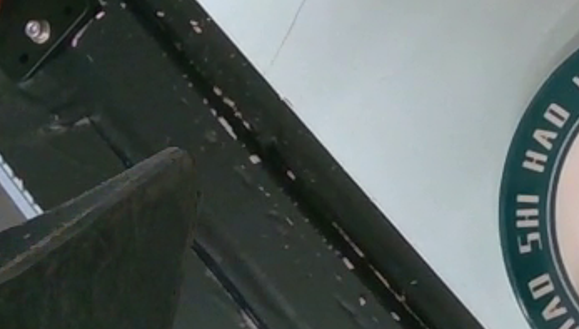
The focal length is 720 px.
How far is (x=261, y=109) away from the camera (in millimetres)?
420

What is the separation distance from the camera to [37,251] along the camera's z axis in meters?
0.10

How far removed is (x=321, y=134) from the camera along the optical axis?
0.40 m

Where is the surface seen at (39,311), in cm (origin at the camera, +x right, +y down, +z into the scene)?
(-2.9, 1.7, 9.5)

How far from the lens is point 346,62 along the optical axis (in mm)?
390

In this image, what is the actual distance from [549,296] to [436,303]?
0.212ft

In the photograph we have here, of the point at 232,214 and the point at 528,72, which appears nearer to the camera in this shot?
the point at 528,72

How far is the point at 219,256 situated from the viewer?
16.25 inches

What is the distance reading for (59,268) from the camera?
9.9 centimetres

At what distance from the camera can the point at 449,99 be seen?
1.212ft

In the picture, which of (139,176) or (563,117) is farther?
(563,117)

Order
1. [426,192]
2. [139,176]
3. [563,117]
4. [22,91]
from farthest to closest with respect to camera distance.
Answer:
[22,91] → [426,192] → [563,117] → [139,176]

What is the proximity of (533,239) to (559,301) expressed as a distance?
31 millimetres

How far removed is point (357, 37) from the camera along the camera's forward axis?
387mm

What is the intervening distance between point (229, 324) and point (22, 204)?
0.15m

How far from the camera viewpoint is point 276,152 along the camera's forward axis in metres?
0.42

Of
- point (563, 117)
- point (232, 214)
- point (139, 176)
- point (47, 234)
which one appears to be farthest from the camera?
point (232, 214)

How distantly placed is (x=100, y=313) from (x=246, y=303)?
300 mm

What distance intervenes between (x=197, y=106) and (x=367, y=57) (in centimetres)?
10.2

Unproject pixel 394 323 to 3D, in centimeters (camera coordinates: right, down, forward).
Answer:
(5.6, 8.1, 38.0)

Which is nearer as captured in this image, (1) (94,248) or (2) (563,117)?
(1) (94,248)

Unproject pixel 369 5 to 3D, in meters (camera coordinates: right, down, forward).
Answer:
(0.044, -0.087, 0.384)

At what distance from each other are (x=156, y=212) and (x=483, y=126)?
263mm
